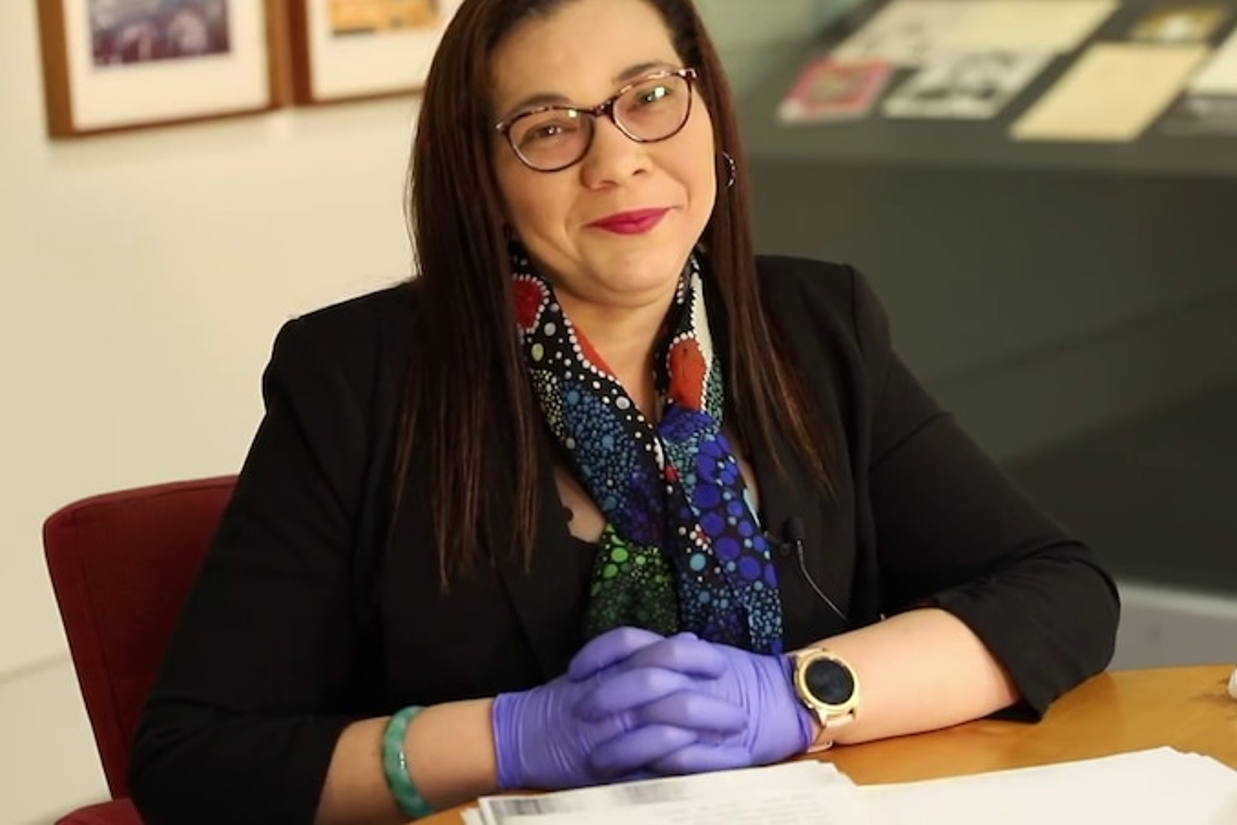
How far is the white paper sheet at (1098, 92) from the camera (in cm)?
421.5
